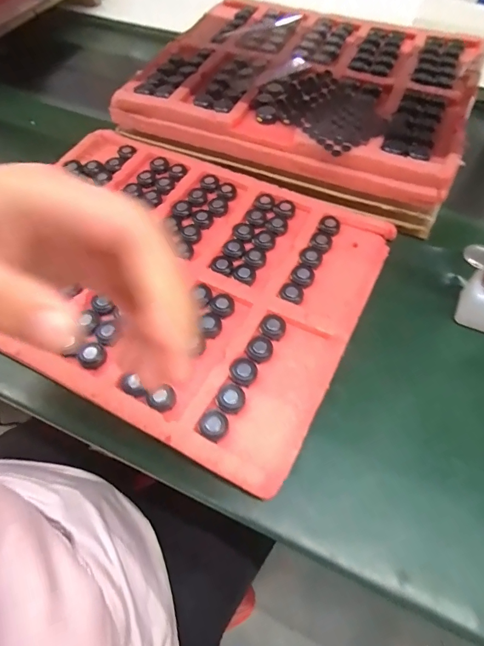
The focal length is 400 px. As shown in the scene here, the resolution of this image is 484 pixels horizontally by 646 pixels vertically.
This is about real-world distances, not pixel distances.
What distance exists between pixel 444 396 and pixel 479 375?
0.05 m

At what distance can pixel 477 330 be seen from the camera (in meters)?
0.46

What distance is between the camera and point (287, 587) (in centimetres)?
100.3

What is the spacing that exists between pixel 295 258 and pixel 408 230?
6.81 inches

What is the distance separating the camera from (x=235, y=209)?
56.0 cm

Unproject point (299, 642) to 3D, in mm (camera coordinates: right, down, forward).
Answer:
(132, 729, 909)

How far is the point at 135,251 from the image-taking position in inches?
5.39

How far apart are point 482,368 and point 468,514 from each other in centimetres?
15.8

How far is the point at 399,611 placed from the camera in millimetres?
916

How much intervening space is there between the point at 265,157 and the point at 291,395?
340mm

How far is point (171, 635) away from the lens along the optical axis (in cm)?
41.9

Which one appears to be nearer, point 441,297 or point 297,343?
point 297,343

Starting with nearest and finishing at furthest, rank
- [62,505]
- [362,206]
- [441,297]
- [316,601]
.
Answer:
[62,505], [441,297], [362,206], [316,601]

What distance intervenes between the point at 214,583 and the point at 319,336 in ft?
1.09

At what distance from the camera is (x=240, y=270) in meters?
0.50

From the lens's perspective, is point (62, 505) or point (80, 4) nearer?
point (62, 505)

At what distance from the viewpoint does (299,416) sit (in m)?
0.41

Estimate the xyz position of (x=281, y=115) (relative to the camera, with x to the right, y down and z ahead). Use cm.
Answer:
(5.5, -28.5, 54.5)

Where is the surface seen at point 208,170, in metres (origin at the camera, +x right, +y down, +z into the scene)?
(-0.050, -0.229, 0.596)

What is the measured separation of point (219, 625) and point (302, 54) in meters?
0.81

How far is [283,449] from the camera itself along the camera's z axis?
390mm

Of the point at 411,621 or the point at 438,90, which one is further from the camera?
the point at 411,621

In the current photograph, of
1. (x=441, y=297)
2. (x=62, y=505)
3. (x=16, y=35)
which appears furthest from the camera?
(x=16, y=35)
